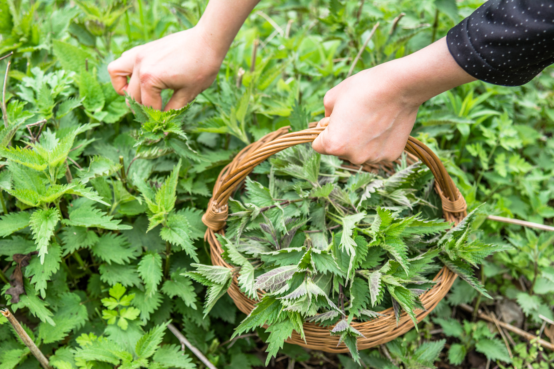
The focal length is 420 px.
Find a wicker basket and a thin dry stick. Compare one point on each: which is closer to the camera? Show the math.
Wicker basket: at (315, 331), depth ~ 43.3 cm
Thin dry stick: at (362, 50), depth ~ 61.6 cm
Depths: 43.3 < 61.6
Answer: wicker basket
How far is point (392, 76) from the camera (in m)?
0.363
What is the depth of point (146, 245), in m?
0.501
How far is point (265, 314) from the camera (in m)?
0.412
